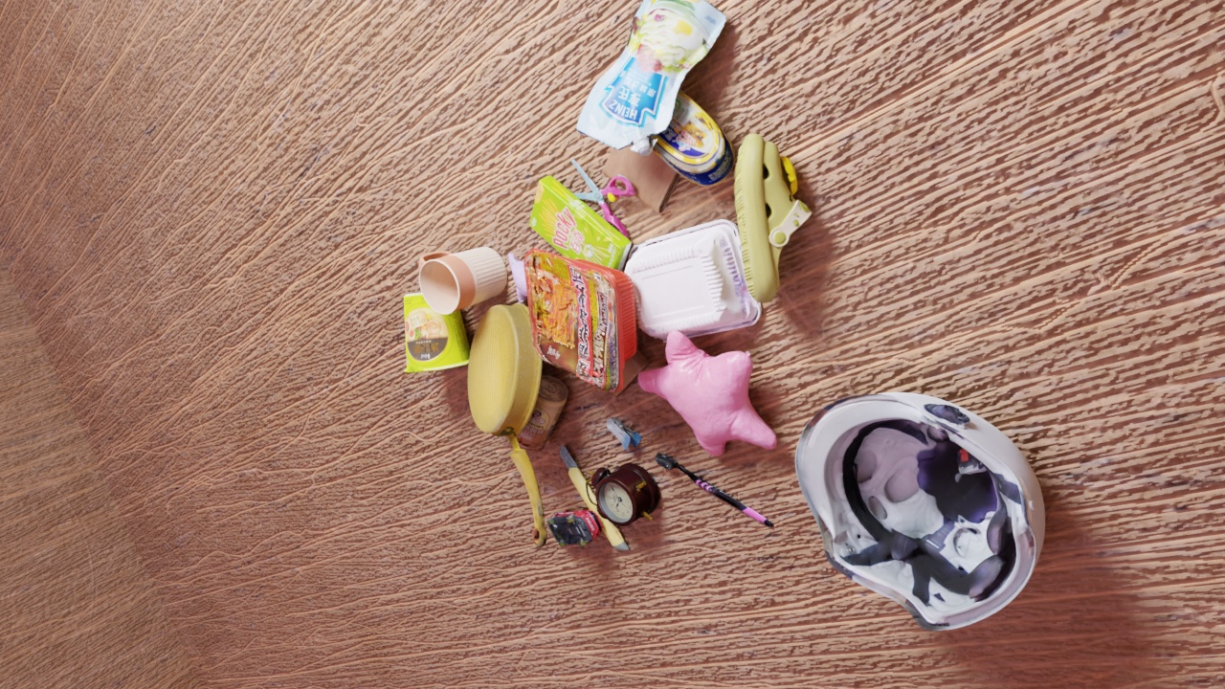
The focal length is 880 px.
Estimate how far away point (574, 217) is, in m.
1.179
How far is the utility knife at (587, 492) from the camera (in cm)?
134.4
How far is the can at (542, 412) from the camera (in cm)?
133.0
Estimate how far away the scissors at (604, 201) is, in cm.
116.2
